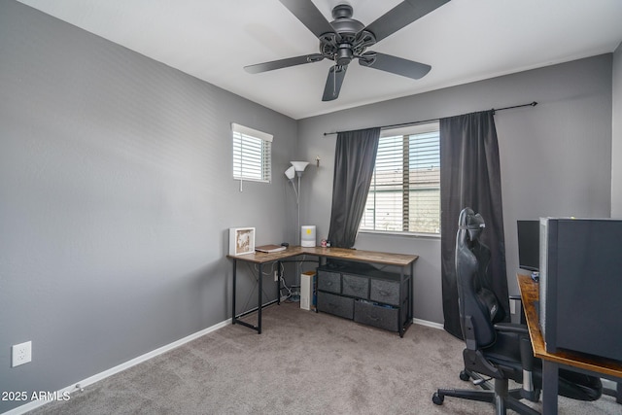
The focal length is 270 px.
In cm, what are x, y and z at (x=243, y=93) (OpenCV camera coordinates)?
(-77, -130, 305)

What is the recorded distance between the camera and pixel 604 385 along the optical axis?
1.94m

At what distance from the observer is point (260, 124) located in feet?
11.1

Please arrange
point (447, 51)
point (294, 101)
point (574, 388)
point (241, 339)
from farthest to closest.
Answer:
1. point (294, 101)
2. point (241, 339)
3. point (447, 51)
4. point (574, 388)

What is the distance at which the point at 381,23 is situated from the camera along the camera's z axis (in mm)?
1423

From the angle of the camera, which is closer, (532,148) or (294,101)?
(532,148)

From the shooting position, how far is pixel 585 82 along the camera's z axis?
222 cm

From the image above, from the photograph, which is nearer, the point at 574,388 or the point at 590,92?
the point at 574,388

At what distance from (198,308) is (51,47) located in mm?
2356

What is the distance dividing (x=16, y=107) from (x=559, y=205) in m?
4.06

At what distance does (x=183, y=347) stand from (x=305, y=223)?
2.08 m

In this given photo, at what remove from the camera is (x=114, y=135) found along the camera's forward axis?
2094mm

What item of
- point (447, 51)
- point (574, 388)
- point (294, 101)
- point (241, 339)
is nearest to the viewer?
point (574, 388)

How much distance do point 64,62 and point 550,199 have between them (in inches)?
155

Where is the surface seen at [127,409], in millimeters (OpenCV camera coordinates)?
(-1158, 1278, 1691)

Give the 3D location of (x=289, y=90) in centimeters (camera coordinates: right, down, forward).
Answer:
(-24, -129, 296)

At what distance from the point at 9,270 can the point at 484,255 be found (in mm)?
3064

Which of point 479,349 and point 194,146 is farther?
point 194,146

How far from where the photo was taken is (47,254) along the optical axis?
1.78 metres

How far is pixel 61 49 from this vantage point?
183 cm

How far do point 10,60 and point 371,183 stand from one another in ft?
10.4

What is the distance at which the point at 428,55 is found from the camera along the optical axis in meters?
2.24

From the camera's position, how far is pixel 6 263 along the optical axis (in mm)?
1628
